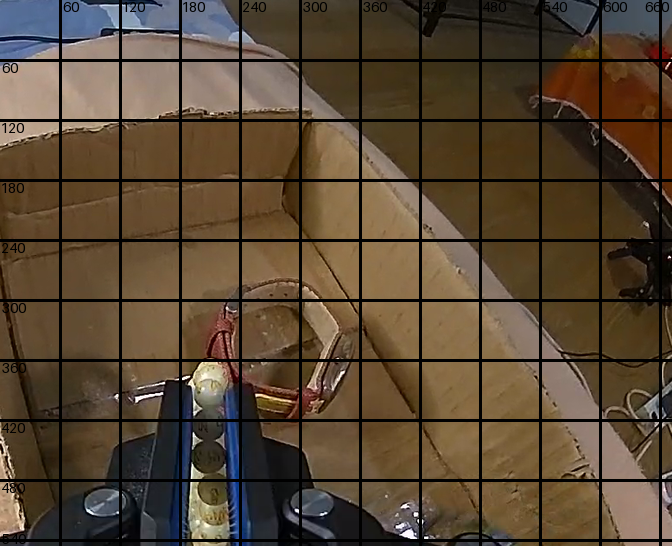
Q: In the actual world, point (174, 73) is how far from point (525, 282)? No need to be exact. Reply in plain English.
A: Going straight from point (174, 73) to point (525, 282) covers 74 cm.
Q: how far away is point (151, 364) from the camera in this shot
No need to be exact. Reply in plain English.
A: In this image, the depth of point (151, 364) is roughly 20 cm.
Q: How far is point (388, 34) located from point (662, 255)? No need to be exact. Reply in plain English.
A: The actual distance between point (388, 34) and point (662, 255) is close to 96 cm.
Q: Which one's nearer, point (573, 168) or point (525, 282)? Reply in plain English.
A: Of point (573, 168) and point (525, 282), the one in front from the camera's view is point (525, 282).
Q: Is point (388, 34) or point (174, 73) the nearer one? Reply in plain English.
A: In the comparison between point (388, 34) and point (174, 73), the closer to the camera is point (174, 73).
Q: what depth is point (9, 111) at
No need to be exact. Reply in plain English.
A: Point (9, 111) lies at roughly 26 cm from the camera.
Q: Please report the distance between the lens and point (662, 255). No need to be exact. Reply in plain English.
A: The camera is separated from point (662, 255) by 98 cm.
